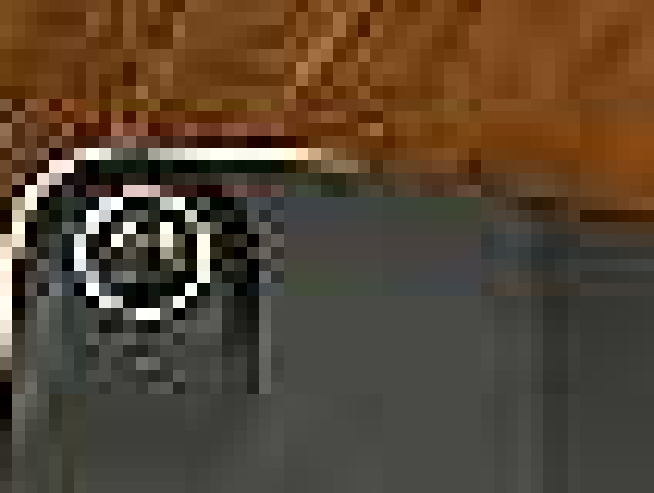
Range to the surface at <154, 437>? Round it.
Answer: 0.43 m or so.
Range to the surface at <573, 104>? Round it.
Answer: 0.85 m or so.
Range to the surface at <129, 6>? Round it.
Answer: 0.79 m or so.
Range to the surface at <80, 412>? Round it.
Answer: 0.43 m or so.
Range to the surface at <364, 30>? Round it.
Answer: 0.82 m or so.
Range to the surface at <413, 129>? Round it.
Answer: 0.81 m or so.
